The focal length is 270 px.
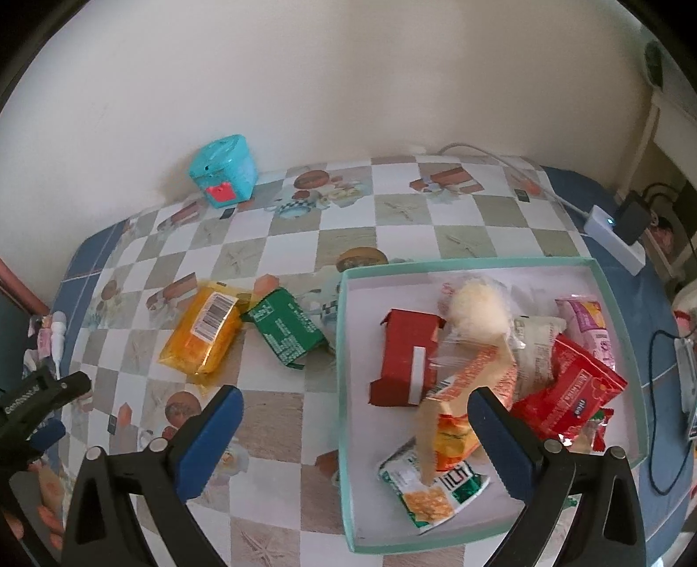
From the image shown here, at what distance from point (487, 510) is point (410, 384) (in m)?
0.129

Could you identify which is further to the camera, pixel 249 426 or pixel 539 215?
pixel 539 215

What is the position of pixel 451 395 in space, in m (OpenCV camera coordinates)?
(0.063, 0.067, 0.145)

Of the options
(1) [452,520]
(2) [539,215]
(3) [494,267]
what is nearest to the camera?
(1) [452,520]

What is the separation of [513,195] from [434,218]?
0.141 meters

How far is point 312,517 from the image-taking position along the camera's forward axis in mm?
151

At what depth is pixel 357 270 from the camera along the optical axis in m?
0.238

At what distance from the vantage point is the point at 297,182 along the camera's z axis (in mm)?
380

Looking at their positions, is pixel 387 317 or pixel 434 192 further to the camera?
pixel 434 192

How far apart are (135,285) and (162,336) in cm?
13.6

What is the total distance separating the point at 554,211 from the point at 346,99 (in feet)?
1.092

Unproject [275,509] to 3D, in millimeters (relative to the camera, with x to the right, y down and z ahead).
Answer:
(-62, 181, 157)

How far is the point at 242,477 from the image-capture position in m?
0.174

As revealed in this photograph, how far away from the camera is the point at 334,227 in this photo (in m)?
0.315

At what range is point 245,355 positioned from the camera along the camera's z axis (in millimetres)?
239

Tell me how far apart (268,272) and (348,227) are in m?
0.105

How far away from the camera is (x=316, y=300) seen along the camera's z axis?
26.3 centimetres

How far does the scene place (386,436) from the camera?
7.18 inches

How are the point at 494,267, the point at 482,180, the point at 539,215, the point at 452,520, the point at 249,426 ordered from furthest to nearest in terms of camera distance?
1. the point at 482,180
2. the point at 539,215
3. the point at 494,267
4. the point at 249,426
5. the point at 452,520

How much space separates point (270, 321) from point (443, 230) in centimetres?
21.1

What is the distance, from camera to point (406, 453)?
0.154 m

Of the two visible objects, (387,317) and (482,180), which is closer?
(387,317)

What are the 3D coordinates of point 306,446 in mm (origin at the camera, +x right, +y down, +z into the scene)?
(-35, 129, 187)
